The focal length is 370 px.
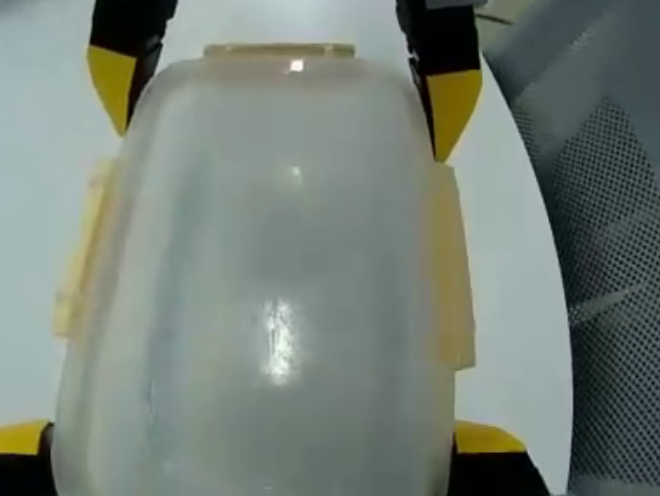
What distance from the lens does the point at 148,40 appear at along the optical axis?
0.108 m

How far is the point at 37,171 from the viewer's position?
19.4cm

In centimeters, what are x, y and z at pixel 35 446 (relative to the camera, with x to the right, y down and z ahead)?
(-7.2, 5.1, 6.1)

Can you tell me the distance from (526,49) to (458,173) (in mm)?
145

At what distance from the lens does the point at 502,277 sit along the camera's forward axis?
0.179 metres

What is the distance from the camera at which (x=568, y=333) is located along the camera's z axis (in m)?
0.168

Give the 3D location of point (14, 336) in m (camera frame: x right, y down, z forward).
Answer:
(-0.177, 0.051, 0.149)

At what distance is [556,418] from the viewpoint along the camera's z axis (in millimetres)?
150

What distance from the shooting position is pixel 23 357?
14.5cm

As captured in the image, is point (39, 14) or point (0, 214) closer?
point (0, 214)

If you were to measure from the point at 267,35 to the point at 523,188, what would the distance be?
212 millimetres

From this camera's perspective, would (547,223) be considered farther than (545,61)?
No

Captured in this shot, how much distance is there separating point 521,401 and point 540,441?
2.6cm

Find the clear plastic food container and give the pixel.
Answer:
[263,321]

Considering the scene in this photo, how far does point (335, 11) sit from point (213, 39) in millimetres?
106

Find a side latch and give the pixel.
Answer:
[453,267]

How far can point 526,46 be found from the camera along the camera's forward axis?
231 millimetres

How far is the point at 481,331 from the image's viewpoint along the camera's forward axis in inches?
6.59

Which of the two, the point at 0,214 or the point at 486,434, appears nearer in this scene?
the point at 486,434
